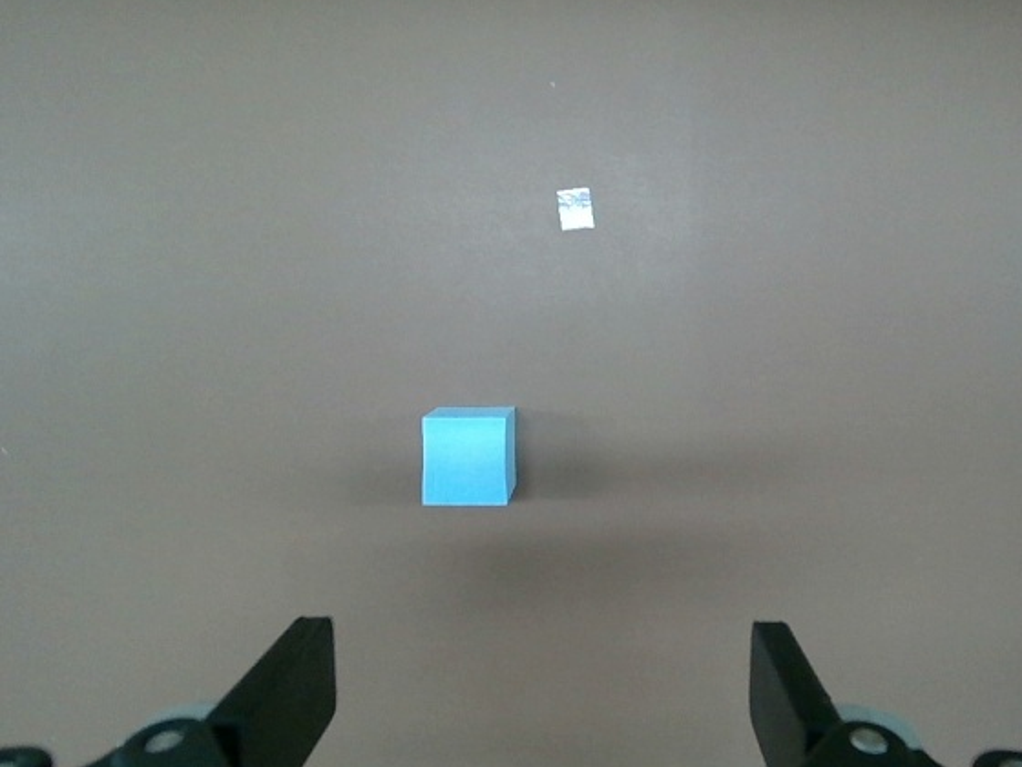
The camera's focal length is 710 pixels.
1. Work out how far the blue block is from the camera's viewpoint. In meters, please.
0.484 m
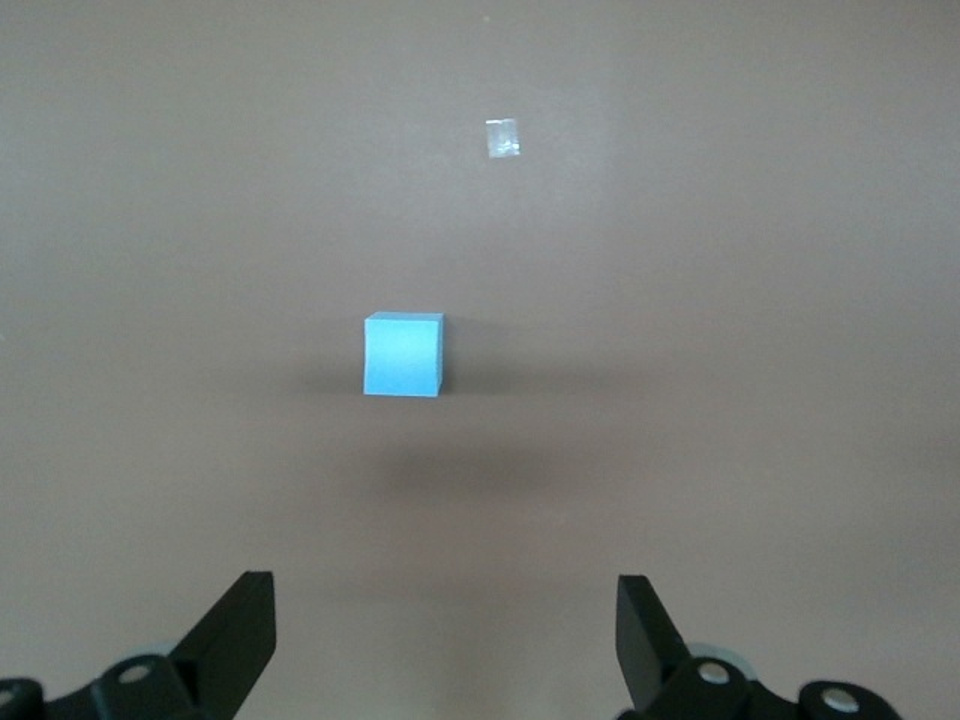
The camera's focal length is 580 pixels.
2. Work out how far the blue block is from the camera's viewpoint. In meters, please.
0.457 m
